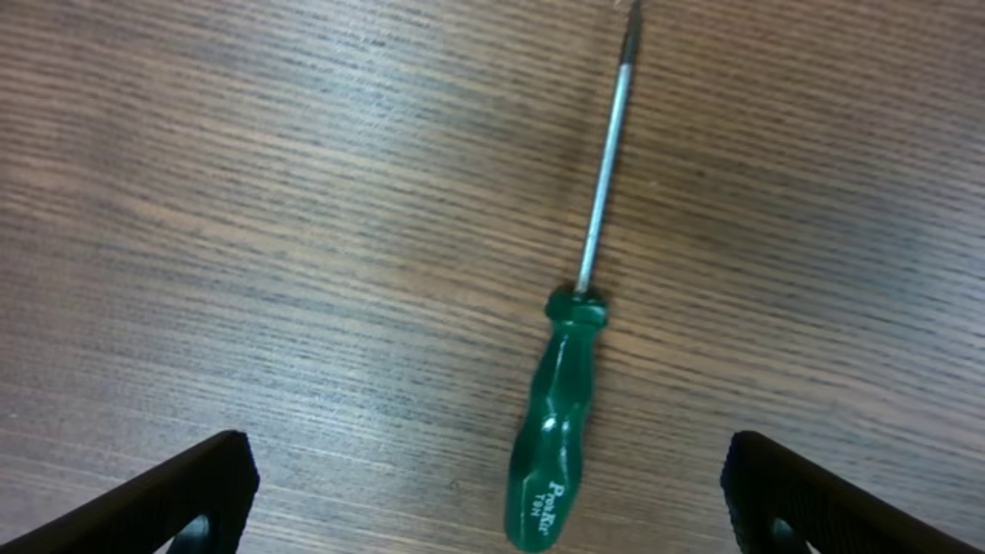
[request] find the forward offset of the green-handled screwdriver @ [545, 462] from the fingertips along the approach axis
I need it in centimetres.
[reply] The gripper's remaining advance to be level with the green-handled screwdriver @ [545, 462] is 2.2 cm.
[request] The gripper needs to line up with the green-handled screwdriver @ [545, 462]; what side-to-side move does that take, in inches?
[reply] Compared with the fingertips, the green-handled screwdriver @ [545, 462] sits off to the side by 0.5 in right.
